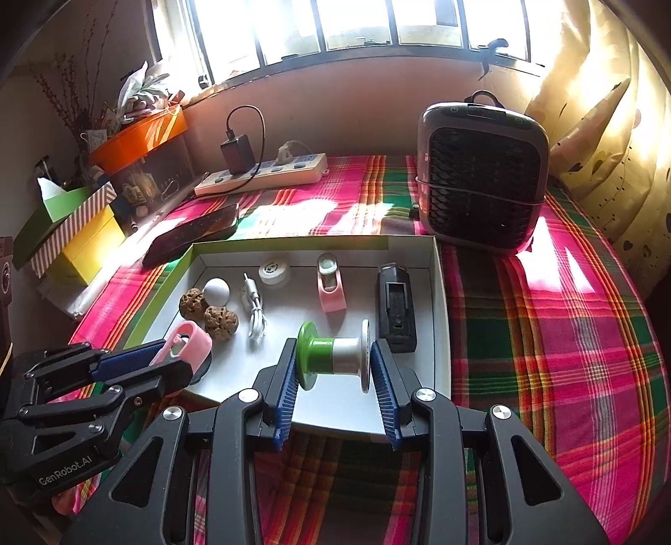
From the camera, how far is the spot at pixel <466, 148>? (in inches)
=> 6.3 in
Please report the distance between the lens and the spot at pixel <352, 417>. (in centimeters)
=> 14.1 cm
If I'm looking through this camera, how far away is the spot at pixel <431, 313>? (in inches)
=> 7.1 in
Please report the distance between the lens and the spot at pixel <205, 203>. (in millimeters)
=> 424 mm
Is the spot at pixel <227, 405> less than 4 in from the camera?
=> Yes
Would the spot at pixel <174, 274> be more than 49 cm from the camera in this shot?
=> No
